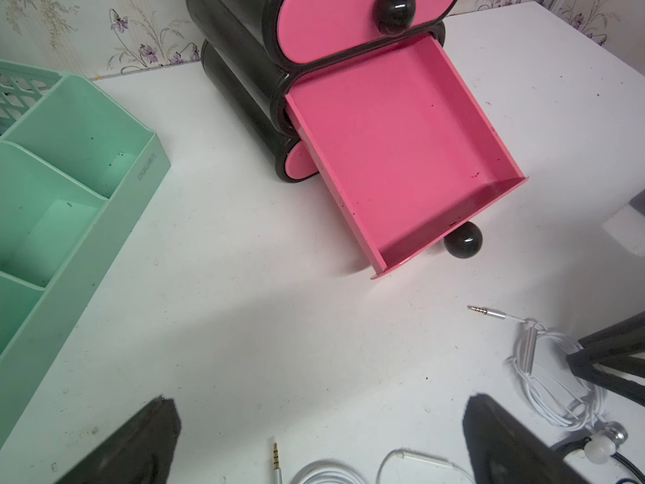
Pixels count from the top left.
the top pink drawer near x=326, y=21 alignment move from the gripper axis: 0.1 in right and 4.6 in up
TCP approach offset of the top pink drawer near x=326, y=21: 7.3 in
